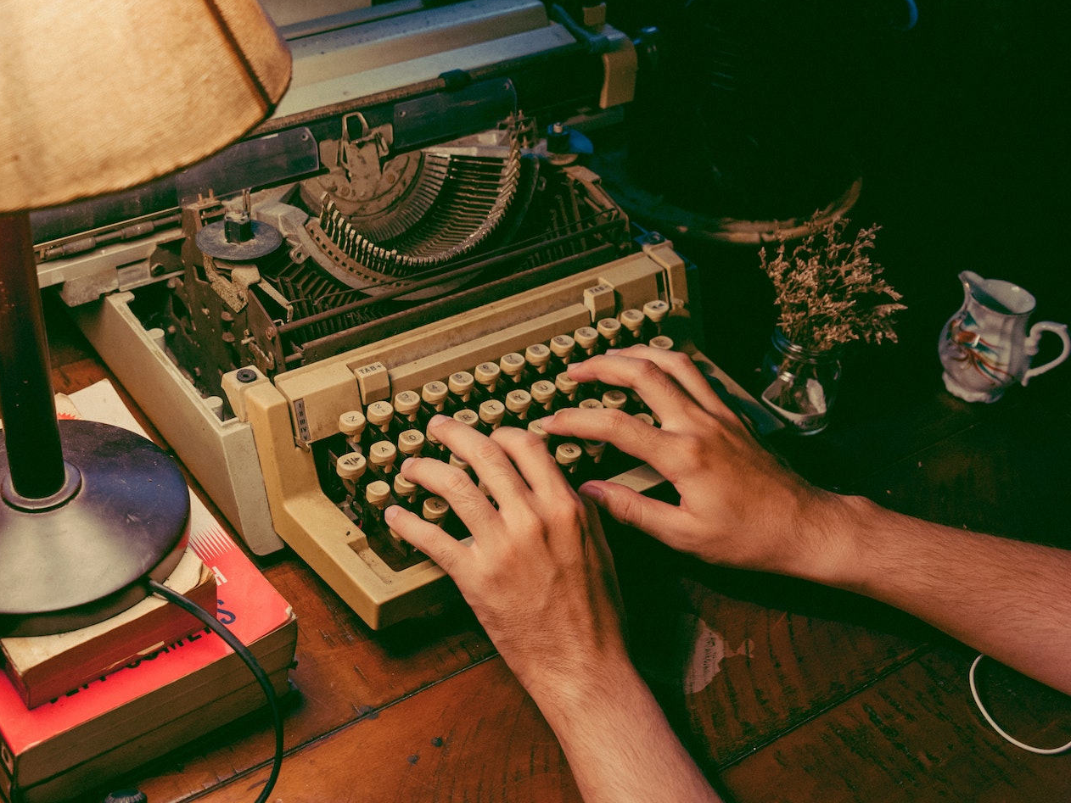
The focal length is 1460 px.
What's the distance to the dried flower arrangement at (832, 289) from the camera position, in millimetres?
around 1131 millimetres
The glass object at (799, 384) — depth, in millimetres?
around 1081 millimetres
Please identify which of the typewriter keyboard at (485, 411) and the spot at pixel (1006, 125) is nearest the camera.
the typewriter keyboard at (485, 411)
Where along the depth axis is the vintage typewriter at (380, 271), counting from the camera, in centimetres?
around 104.0 centimetres
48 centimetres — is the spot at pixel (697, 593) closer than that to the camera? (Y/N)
N
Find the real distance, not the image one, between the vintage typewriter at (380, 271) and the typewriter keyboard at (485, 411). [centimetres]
around 13.3 centimetres
